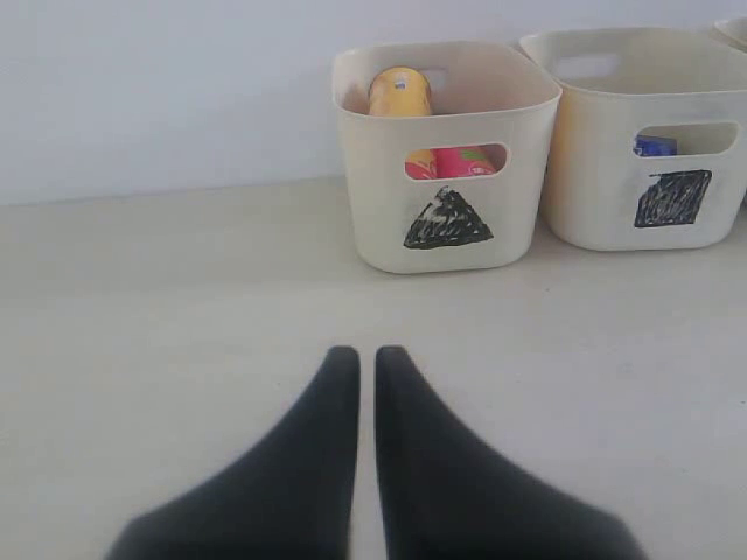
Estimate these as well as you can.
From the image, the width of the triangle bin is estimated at 16.1 cm.
